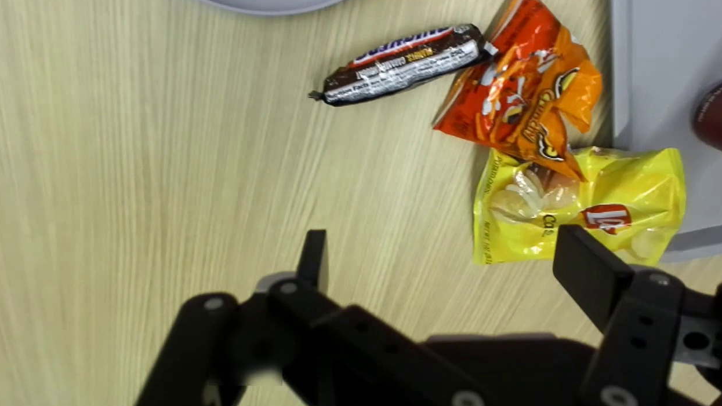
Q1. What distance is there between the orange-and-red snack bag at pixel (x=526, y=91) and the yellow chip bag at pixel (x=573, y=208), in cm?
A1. Roughly 11.4 cm.

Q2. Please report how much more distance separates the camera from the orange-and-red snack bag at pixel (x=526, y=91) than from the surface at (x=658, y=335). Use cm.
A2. Roughly 20.0 cm.

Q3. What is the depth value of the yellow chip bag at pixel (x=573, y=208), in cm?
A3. Roughly 34.1 cm.

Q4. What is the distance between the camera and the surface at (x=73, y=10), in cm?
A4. Roughly 31.8 cm.

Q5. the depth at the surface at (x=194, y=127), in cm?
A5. Roughly 35.9 cm.

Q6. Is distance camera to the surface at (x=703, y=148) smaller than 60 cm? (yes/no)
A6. Yes.

